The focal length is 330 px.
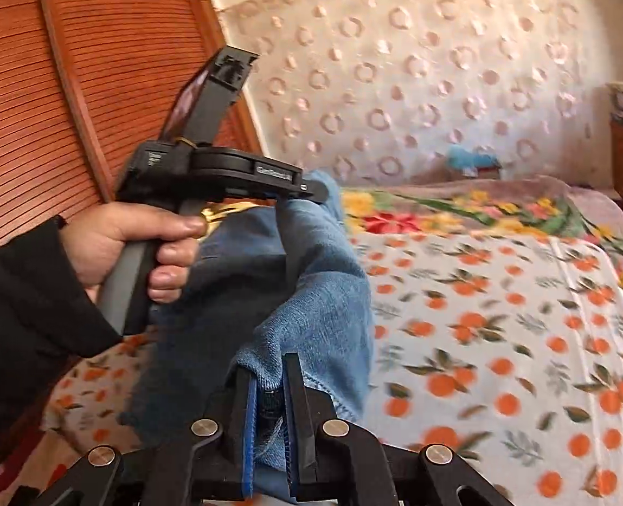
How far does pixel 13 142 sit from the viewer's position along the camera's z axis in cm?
55.0

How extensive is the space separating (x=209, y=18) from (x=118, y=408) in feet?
4.821

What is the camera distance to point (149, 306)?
204mm

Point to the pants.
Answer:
[314, 283]

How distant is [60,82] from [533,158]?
2.247m

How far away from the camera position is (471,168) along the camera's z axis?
5.689 ft

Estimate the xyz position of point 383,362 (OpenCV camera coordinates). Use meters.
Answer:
(0.075, 0.110, 0.325)

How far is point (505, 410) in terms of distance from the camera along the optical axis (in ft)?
0.765

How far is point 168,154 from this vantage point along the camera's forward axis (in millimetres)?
188

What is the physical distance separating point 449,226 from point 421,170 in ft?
3.454

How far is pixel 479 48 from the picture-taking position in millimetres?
1480

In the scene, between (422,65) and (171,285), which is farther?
(422,65)

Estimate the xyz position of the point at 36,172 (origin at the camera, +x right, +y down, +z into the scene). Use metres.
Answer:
(-0.684, -0.226, 0.619)

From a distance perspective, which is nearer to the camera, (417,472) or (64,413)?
(417,472)

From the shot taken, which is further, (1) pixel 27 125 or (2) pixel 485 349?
(1) pixel 27 125

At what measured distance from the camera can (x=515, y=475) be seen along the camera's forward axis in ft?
0.586

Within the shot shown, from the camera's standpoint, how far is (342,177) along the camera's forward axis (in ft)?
7.409

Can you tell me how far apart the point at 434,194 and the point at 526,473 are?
1.268 m
